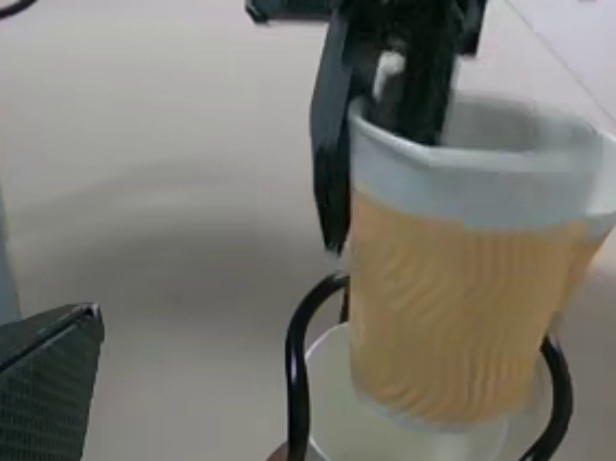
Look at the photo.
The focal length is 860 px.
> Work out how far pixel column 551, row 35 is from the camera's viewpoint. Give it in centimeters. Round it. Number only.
65
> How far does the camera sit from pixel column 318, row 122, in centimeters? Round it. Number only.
26
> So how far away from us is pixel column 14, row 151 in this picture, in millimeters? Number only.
496
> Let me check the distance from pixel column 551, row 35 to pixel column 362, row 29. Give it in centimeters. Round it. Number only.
44
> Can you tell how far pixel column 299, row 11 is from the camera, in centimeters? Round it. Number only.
28
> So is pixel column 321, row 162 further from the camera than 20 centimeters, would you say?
Yes.
